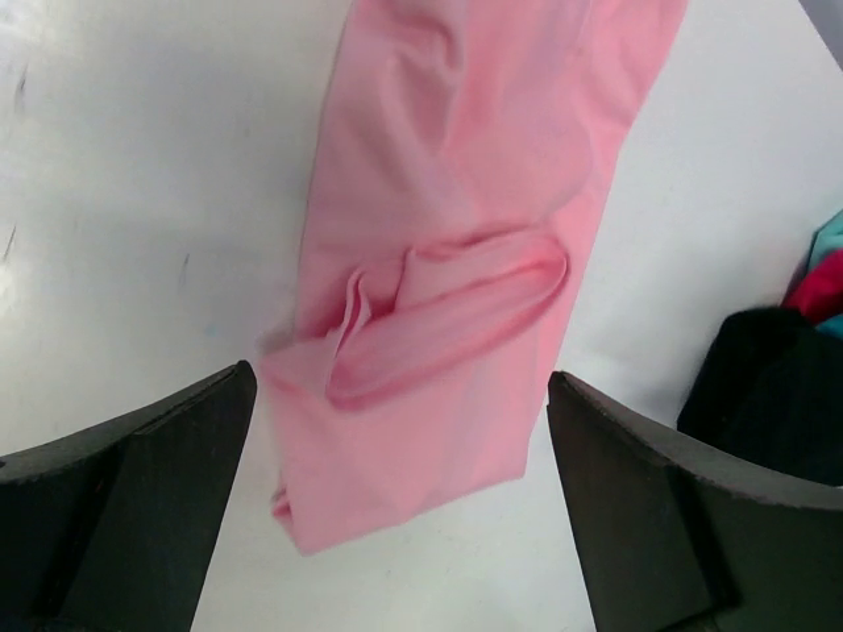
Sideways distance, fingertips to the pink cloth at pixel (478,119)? The left/right gap between the gripper fingers and the pink cloth at pixel (478,119) measures 3.6 cm right.
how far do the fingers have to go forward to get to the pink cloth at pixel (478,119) The approach-axis offset between the TCP and the pink cloth at pixel (478,119) is 18.5 cm.
